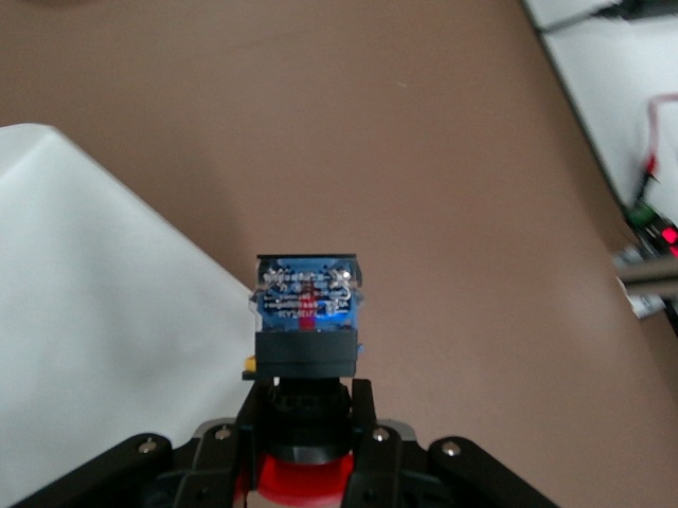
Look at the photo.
How much is the distance from the red cap at (302,482) to the point at (238,157), in mm? Tell me briefly.
Roughly 404 millimetres.

The red cap at (302,482): more than 200 millimetres from the lens or not?
nope

nearer the camera? the point at (107,377) or the point at (637,257)
Tell me briefly.
I'd say the point at (107,377).

Estimate the camera's range to the point at (71,141). (in mm) Tell me briefly.
The camera is 455 millimetres from the point at (71,141).

